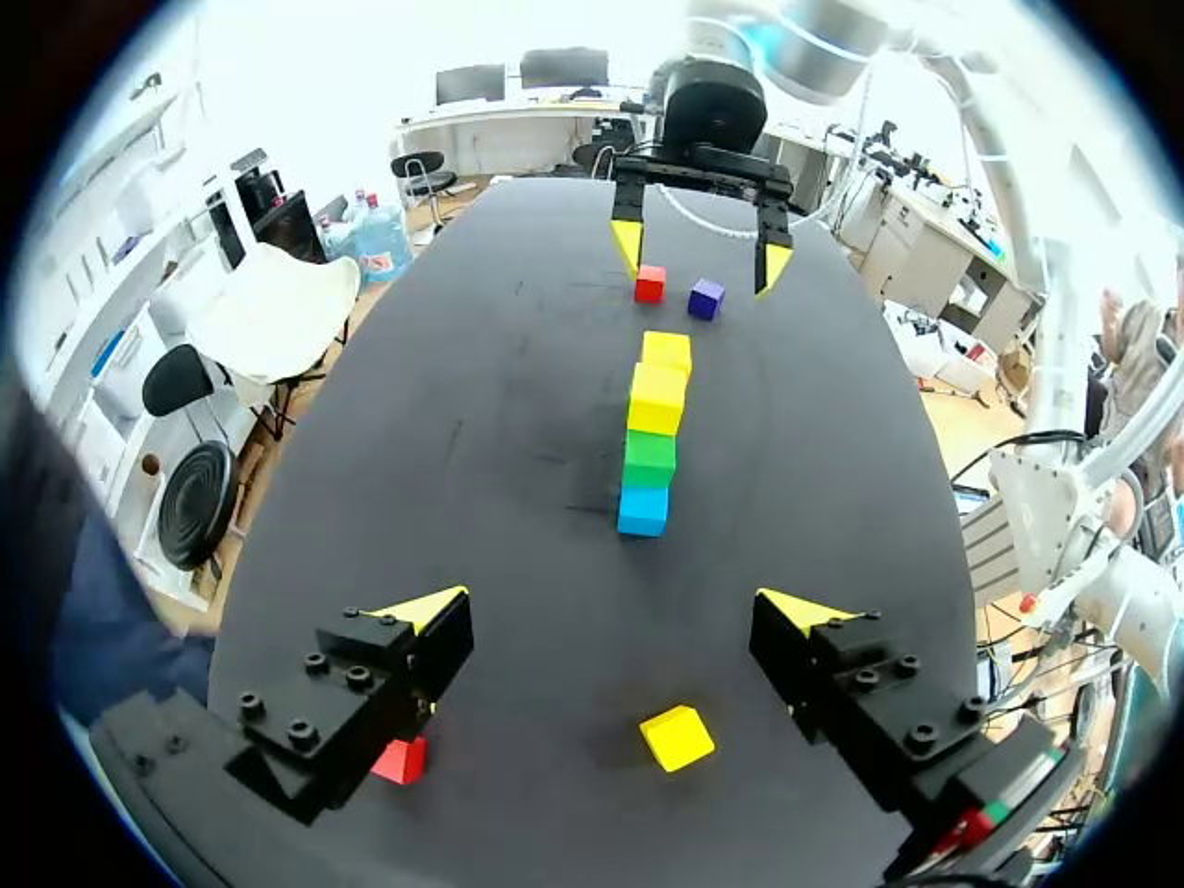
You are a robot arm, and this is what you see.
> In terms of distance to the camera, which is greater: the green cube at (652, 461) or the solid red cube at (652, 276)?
Farther: the solid red cube
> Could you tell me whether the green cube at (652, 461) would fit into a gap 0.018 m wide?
no
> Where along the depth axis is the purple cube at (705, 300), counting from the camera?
0.380 m.
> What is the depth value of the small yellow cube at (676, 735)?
About 0.173 m from the camera.
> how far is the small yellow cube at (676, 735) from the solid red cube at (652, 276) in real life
It comes to 0.407 m.
